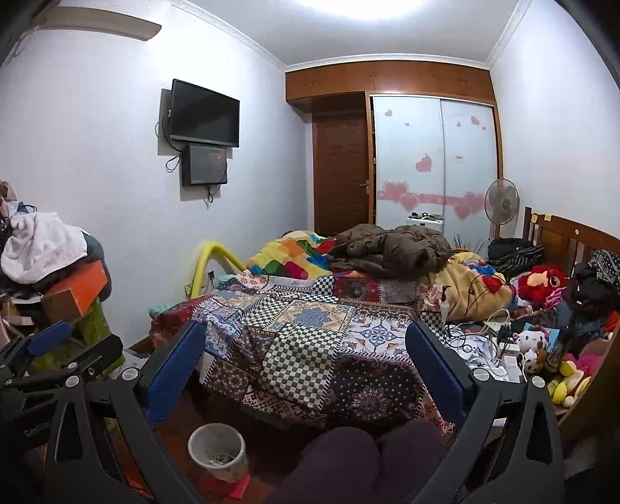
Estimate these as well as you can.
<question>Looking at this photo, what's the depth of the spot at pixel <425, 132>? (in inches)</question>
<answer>approx. 81.6 in</answer>
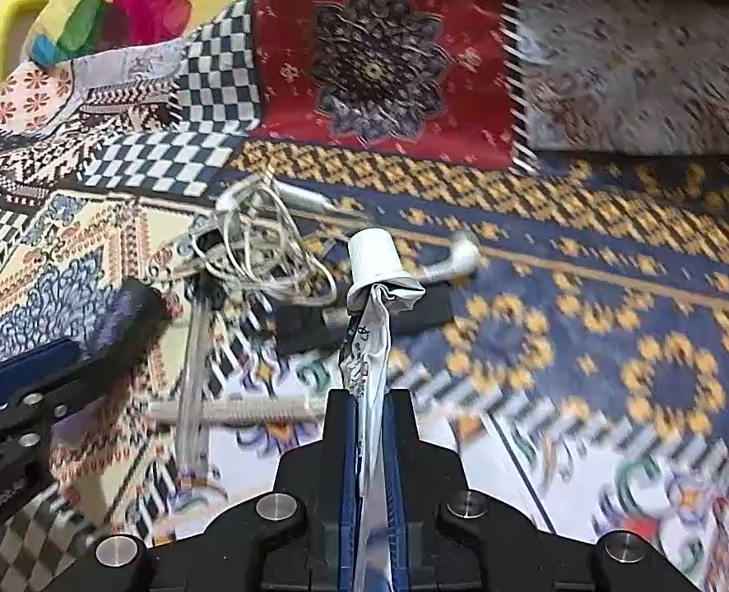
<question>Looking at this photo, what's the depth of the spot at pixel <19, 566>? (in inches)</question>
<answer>approx. 7.0 in</answer>
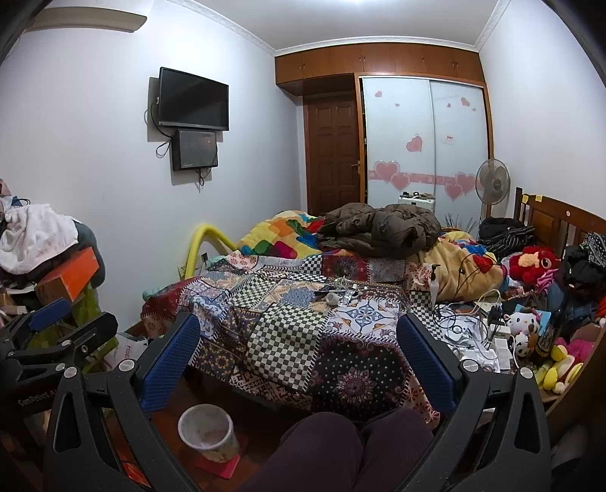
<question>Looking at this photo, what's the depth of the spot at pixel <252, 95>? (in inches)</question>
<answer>approx. 79.3 in</answer>
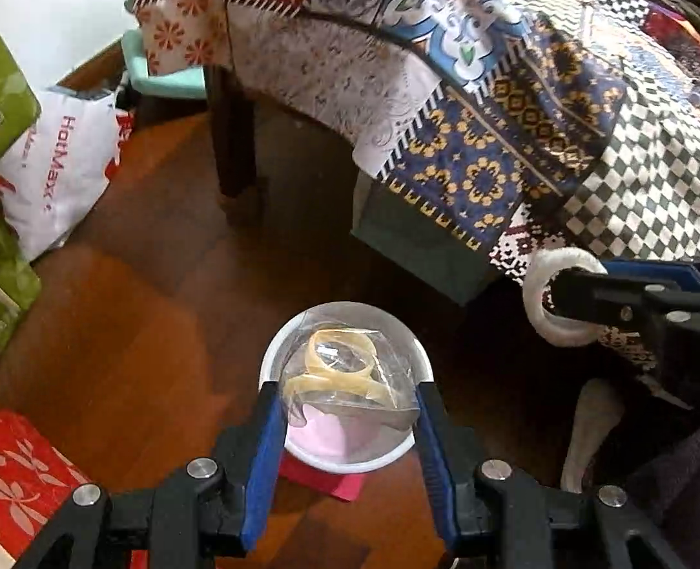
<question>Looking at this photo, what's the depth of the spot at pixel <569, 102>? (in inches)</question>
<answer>approx. 11.4 in</answer>
